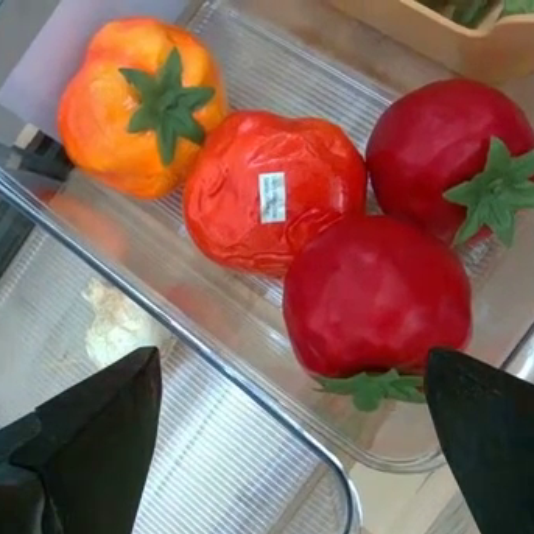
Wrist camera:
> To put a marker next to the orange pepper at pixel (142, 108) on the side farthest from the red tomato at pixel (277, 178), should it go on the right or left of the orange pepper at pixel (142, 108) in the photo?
left
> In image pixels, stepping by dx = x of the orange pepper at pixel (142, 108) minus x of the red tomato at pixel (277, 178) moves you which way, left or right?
left
